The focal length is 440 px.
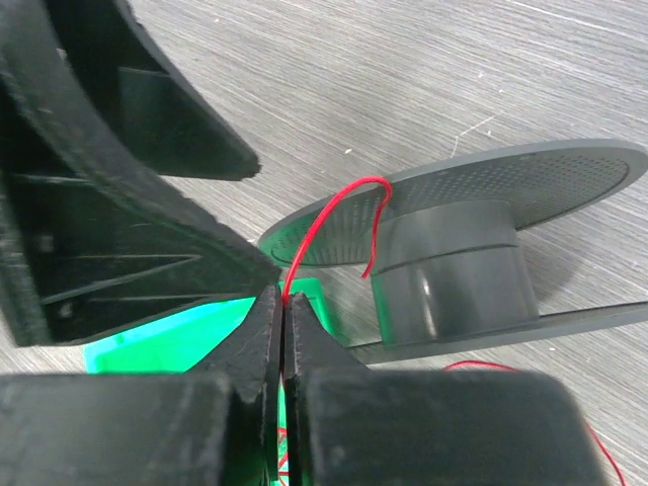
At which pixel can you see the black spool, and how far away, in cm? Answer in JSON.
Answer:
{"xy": [453, 272], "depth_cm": 20.8}

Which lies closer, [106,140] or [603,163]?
[106,140]

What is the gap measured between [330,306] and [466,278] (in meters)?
0.17

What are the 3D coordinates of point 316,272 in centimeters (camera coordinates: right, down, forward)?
(-0.7, 2.5, 36.7)

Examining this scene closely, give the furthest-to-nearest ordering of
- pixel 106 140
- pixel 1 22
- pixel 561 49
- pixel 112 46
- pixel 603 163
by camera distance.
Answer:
pixel 561 49, pixel 603 163, pixel 112 46, pixel 106 140, pixel 1 22

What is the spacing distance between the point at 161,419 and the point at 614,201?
36.7 centimetres

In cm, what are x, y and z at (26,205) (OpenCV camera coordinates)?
(-7.1, -0.9, 9.9)

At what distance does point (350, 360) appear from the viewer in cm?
8.8

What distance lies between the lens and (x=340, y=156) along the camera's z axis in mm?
380

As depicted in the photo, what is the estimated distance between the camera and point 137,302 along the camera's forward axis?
14.4 cm

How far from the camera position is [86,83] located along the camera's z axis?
159 millimetres

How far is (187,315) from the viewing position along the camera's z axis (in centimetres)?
30.8

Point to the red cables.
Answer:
(314, 228)

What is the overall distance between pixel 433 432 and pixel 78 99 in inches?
3.73

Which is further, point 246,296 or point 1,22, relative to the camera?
point 246,296

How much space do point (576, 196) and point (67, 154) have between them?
23.1 cm

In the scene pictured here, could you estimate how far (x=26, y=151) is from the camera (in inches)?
3.58

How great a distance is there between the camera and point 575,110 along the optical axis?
341mm

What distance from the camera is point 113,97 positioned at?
6.52 inches
